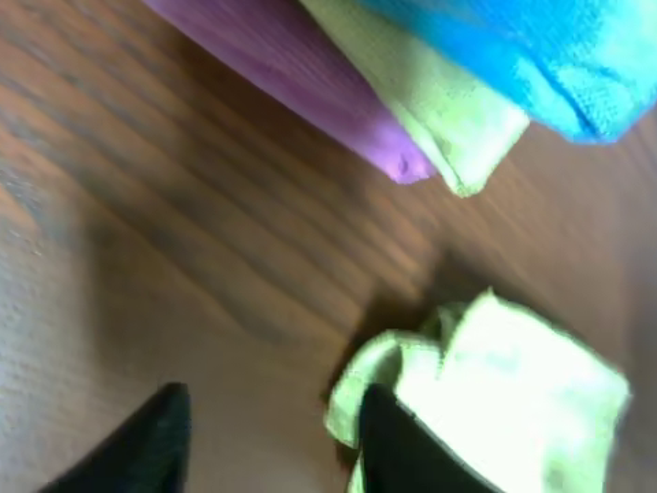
Estimate how far the cloth near [501, 390] sits to the left or right of the gripper tips. Report lengths in cm.

10 to the right

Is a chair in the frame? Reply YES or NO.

NO

